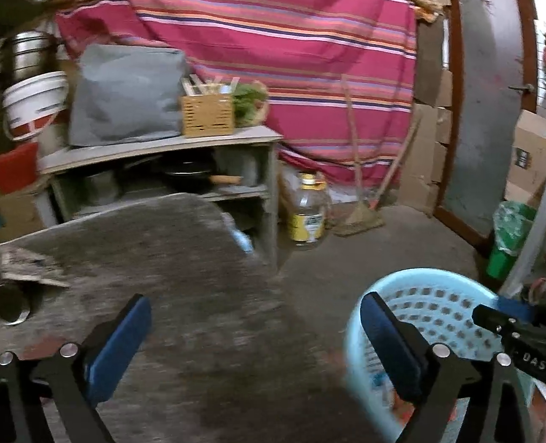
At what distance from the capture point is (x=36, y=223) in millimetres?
518

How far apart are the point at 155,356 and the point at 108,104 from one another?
802 mm

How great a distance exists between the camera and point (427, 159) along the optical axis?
4.704 feet

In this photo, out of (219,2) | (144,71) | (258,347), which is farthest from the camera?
(219,2)

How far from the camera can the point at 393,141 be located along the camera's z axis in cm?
139.8

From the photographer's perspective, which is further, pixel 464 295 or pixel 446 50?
pixel 446 50

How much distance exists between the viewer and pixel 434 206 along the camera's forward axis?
4.821 feet

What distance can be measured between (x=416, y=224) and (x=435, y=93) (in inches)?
32.75

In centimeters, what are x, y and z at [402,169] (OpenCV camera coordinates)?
(84.2, -33.7, 151.8)

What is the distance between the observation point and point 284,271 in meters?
1.067

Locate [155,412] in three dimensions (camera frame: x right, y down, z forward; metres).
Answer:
(-0.089, 0.152, 0.149)

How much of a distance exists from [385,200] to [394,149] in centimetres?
33.2

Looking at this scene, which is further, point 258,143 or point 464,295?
point 258,143

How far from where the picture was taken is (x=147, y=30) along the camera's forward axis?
0.768 metres

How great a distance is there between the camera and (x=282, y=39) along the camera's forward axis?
3.148ft

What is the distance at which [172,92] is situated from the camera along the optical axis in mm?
691

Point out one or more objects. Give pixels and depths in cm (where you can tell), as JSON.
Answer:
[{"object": "grey table", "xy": [191, 276], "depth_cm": 29.1}, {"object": "light blue perforated basket", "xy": [440, 293], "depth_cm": 29.8}, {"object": "broom", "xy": [360, 216], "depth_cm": 134.6}, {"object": "small metal cup", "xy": [12, 304]}, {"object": "oil bottle", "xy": [307, 208], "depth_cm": 113.5}, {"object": "green bin", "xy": [507, 233]}]

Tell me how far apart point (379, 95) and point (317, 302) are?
3.651 feet
